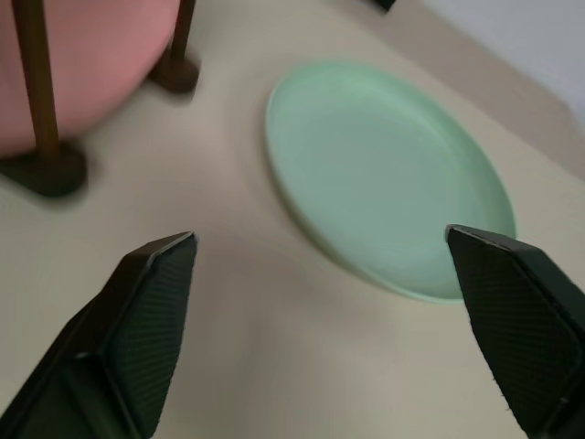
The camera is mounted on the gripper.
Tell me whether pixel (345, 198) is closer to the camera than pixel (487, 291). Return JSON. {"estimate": false}
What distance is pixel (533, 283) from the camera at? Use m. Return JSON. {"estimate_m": 0.066}
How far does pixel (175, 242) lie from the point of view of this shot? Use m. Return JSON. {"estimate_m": 0.085}
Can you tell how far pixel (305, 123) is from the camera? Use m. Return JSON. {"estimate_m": 0.245}
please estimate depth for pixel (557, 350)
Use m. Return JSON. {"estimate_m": 0.061}
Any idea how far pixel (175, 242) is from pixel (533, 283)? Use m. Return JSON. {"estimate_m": 0.075}
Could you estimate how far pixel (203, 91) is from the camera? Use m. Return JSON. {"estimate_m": 0.233}
